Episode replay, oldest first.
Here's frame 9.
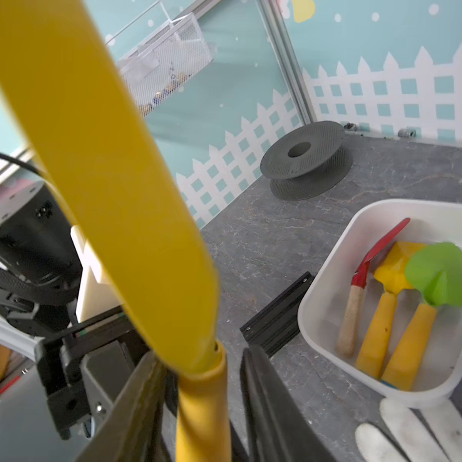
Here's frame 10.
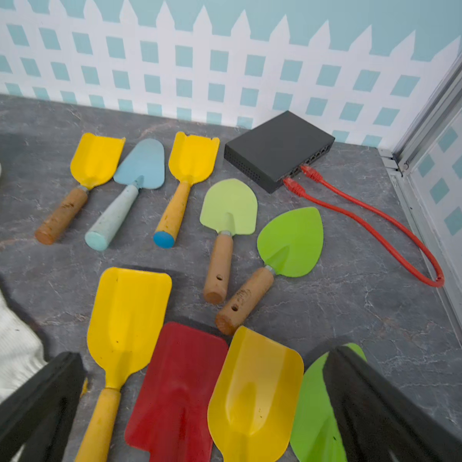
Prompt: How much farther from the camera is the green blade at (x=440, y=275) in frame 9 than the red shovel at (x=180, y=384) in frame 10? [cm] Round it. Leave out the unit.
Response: 10

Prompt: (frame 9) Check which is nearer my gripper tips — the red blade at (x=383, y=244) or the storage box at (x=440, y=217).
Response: red blade

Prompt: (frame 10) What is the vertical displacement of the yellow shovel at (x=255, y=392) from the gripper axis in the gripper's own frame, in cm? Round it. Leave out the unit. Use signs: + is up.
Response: -13

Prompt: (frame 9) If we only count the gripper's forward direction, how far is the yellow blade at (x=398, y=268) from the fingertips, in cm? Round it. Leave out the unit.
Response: 23

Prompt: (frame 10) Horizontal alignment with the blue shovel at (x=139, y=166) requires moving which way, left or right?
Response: left

